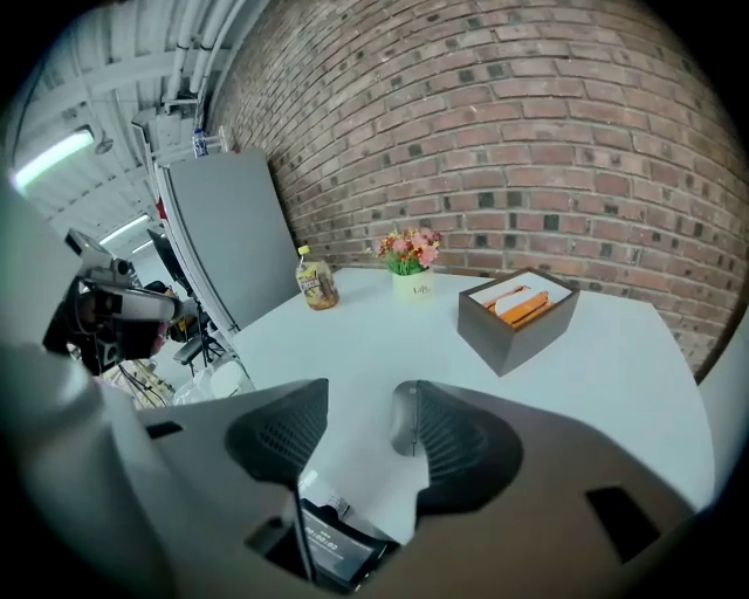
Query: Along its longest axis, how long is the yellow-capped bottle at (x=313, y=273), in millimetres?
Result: 197 mm
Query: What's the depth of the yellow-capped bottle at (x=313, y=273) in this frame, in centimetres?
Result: 49.5 cm
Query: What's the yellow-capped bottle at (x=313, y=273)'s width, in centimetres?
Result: 10.3 cm
